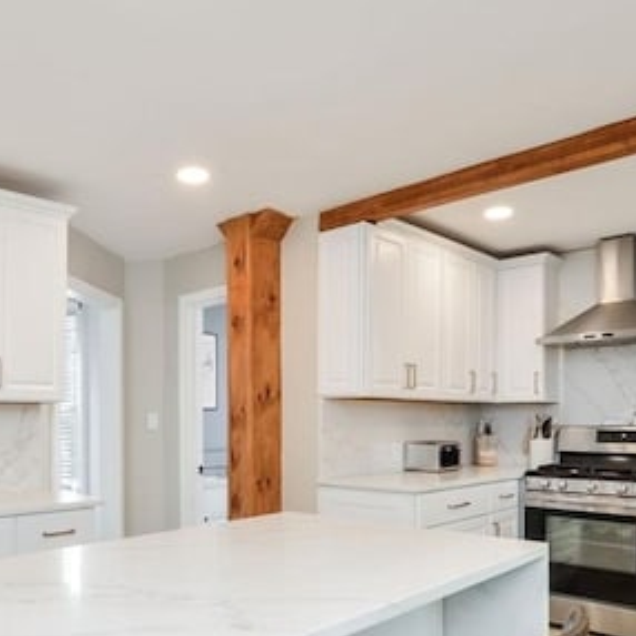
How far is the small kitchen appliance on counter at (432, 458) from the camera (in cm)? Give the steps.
Opposite edges: (402, 456), (461, 456)
Real size ≈ 37.2 cm
Size in pixels = 461 - 402 = 59 px
Focal length ≈ 670 px
Depth = focal length * real size / size in pixels = 670 * 37.2 / 59 = 422.4 cm
